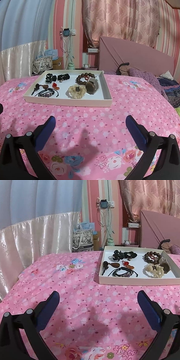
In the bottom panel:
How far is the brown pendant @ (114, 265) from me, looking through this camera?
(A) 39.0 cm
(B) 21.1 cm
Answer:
A
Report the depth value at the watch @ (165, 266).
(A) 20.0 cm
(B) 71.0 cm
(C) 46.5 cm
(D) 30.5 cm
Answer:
D
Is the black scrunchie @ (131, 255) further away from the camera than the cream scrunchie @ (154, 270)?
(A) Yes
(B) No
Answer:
A
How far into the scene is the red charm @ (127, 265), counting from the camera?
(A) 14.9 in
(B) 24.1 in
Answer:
A
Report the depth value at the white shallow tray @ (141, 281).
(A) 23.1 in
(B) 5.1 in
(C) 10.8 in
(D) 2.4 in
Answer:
C
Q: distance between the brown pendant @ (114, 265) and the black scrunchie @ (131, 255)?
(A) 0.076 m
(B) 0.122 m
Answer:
B
